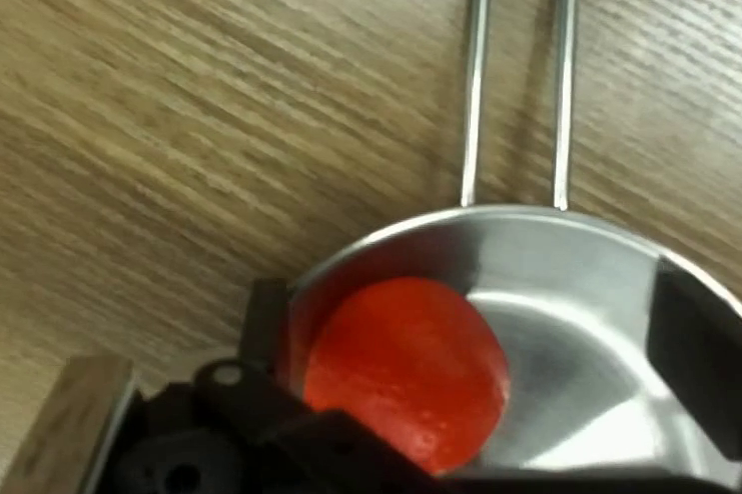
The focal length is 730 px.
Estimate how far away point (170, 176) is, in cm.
17.7
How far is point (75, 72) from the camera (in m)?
0.172
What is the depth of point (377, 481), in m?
0.086
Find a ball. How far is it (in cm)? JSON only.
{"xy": [407, 374], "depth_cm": 16.0}
